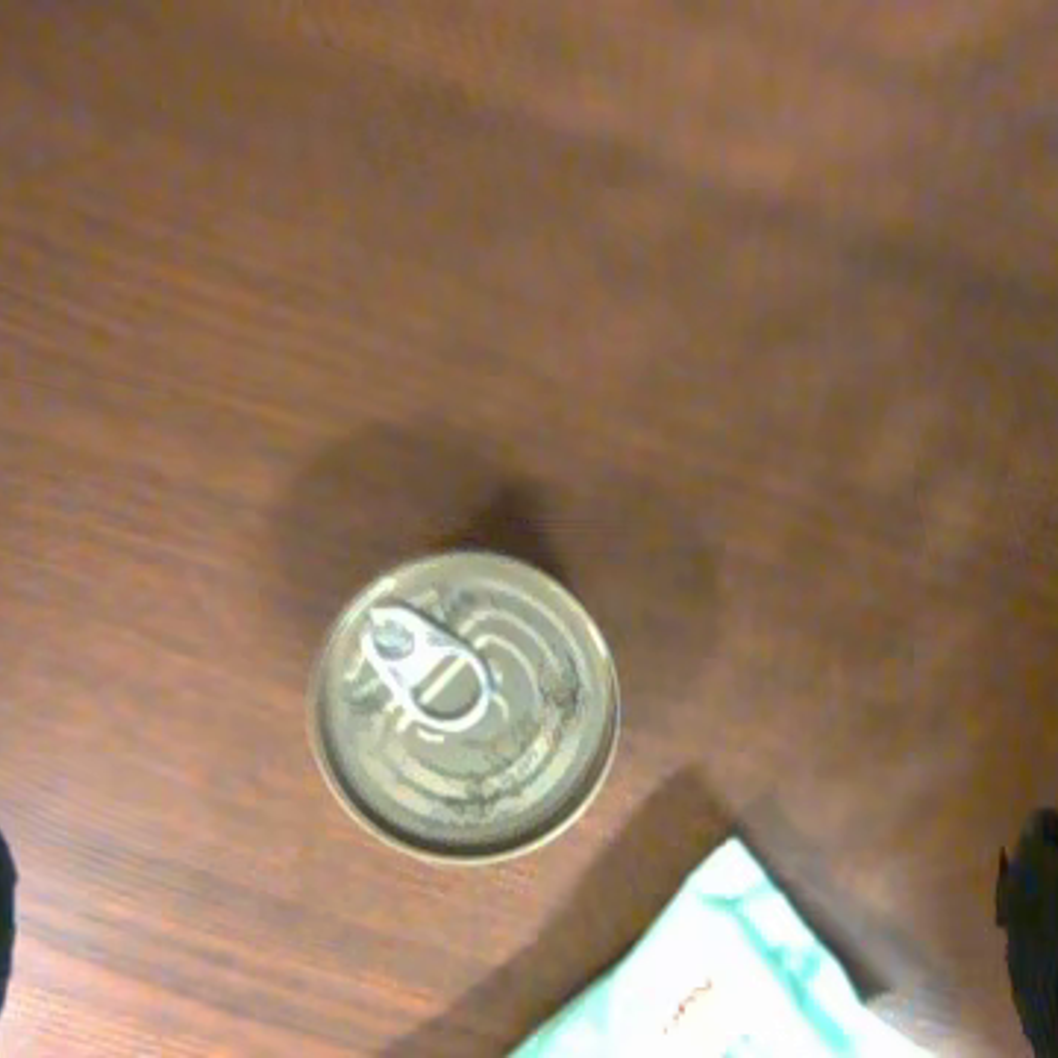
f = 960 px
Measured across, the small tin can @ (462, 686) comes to 3.0 in.
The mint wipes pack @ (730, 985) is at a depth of 9.6 in.
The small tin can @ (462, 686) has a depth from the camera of 9.3 in.
